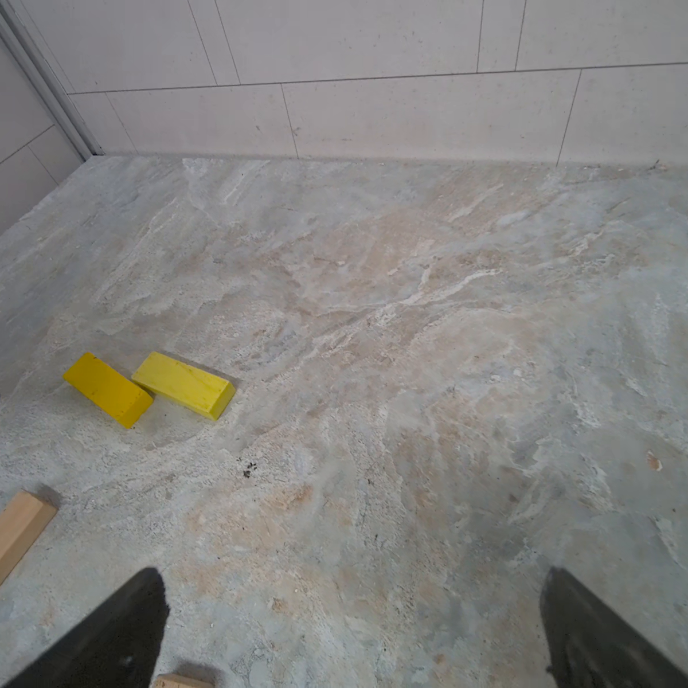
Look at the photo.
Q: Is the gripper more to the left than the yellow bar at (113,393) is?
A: no
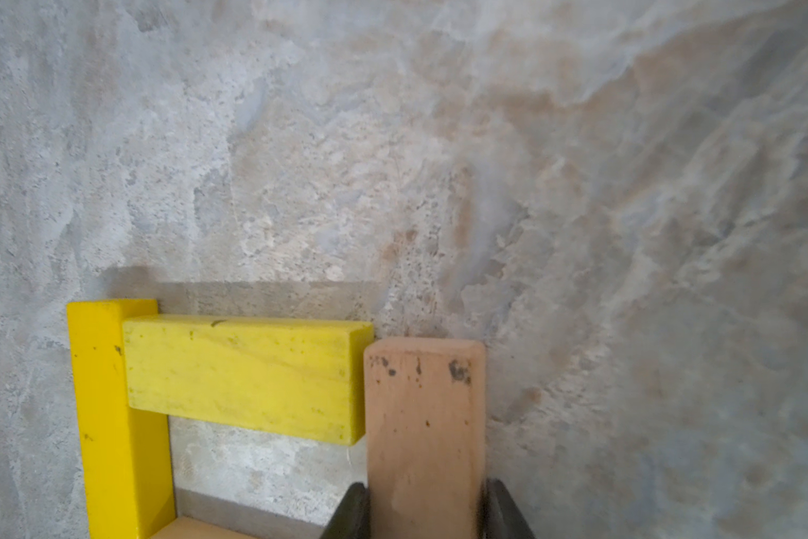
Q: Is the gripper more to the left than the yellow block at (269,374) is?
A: no
